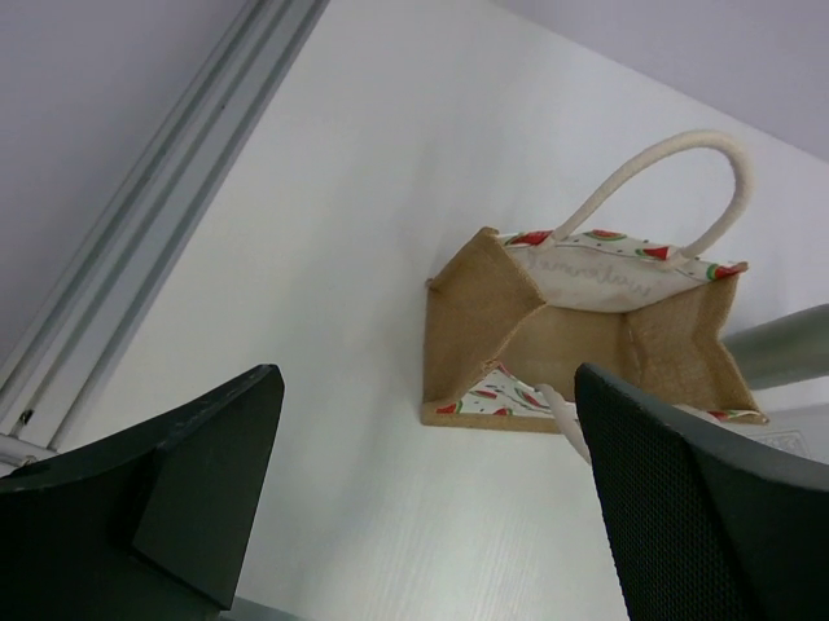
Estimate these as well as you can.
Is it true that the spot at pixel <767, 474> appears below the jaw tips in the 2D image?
Yes
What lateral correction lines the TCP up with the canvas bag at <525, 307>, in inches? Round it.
Right by 3 in
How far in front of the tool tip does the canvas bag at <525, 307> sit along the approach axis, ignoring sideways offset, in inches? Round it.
About 6 in
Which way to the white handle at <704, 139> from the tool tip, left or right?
Right
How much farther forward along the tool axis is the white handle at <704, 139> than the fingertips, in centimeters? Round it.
About 18 cm
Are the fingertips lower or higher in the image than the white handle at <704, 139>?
Lower
